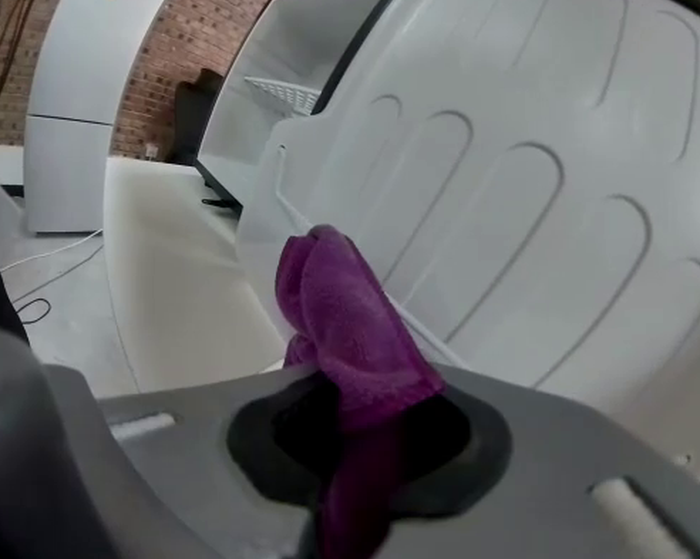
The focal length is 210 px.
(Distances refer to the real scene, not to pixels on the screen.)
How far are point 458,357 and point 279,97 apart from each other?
62.9cm

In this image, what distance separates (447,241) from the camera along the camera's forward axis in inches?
4.56

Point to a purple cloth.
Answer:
[346, 334]

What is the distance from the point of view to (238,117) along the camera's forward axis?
0.391 metres

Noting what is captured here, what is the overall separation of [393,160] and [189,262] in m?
0.255

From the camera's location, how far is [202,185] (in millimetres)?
400

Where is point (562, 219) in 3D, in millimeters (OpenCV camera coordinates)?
(103, -26, 73)

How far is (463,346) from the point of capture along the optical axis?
114 mm

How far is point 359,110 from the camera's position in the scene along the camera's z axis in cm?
14.9

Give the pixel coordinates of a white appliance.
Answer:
(83,93)

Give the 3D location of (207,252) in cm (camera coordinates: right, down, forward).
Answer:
(-18.9, -3.2, 25.9)

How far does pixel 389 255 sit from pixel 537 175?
0.100m

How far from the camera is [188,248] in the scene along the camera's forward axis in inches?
9.76

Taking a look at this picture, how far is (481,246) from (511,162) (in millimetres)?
50

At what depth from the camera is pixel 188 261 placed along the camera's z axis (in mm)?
234

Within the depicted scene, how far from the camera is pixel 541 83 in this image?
0.063m

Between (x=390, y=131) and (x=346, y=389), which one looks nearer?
(x=346, y=389)

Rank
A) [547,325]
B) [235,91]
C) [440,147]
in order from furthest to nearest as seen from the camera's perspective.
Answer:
[235,91], [440,147], [547,325]
